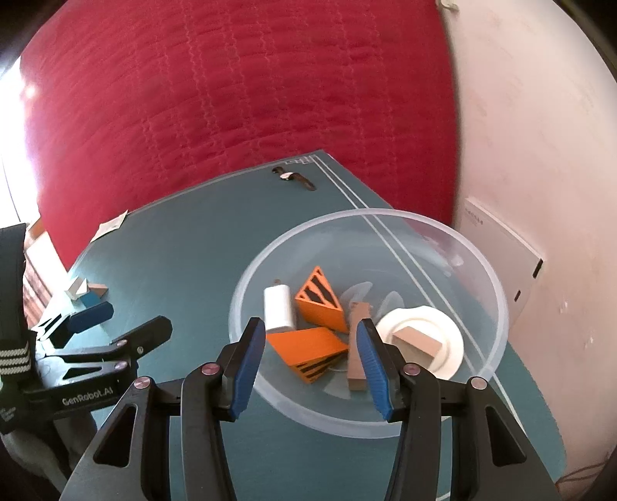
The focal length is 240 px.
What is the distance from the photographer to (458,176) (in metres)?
0.733

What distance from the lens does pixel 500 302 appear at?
13.8 centimetres

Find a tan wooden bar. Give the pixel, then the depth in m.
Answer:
(356, 370), 0.134 m

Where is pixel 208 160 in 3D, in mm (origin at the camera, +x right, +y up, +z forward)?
(-289, 290, 596)

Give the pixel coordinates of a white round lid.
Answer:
[451,351]

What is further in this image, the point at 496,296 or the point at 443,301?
the point at 443,301

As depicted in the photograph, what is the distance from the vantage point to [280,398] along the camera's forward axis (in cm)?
12.1

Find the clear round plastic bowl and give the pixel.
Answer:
(246, 308)

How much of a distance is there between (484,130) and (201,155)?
878 mm

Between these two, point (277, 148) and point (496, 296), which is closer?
point (496, 296)

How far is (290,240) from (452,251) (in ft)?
0.550

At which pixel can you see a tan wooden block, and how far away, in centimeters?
[418, 342], 13.2 centimeters

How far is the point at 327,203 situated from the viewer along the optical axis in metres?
0.369

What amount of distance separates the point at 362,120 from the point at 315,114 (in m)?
0.138

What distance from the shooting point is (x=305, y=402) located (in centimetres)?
14.7

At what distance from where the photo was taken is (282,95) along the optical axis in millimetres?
525

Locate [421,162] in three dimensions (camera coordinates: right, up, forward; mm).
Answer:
(374, 330, 683)

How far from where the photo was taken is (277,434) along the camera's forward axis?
0.130 metres

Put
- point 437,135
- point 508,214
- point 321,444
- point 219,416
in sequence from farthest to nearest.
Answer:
point 437,135, point 508,214, point 321,444, point 219,416

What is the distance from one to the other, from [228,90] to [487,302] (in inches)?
27.43

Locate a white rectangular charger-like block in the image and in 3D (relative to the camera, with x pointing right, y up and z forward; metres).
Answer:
(278, 308), at (-0.024, -0.036, 0.181)

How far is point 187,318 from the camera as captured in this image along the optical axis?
0.227m
